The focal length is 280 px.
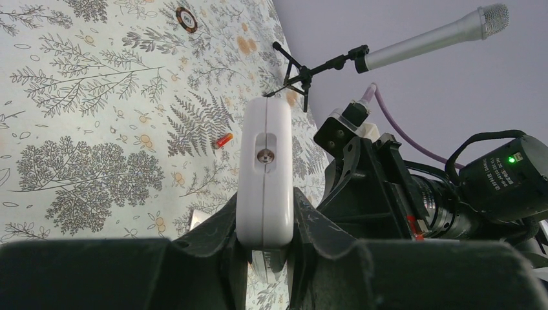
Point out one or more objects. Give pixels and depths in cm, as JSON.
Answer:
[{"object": "slim white rectangular remote control", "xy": [264, 161], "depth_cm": 9.1}]

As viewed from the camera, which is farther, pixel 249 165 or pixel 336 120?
pixel 336 120

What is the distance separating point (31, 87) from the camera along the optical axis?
238mm

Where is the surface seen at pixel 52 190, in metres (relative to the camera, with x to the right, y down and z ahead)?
(-0.188, 0.027, 0.232)

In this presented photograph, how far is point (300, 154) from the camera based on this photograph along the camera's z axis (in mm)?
653

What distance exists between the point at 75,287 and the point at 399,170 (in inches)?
8.98

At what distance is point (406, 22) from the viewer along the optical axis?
0.661 m

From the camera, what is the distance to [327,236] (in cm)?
8.2

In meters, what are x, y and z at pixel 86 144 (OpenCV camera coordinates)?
(-0.181, -0.013, 0.263)

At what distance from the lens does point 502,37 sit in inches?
23.13

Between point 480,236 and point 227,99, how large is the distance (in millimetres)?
389

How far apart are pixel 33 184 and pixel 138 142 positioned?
105mm

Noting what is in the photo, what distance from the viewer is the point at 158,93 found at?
13.82 inches

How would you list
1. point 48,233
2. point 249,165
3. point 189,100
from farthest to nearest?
point 189,100, point 48,233, point 249,165

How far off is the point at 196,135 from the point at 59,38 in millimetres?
178

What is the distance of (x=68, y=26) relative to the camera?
277 millimetres

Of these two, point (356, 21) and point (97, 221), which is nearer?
point (97, 221)

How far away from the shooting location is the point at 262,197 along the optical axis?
8.6 centimetres
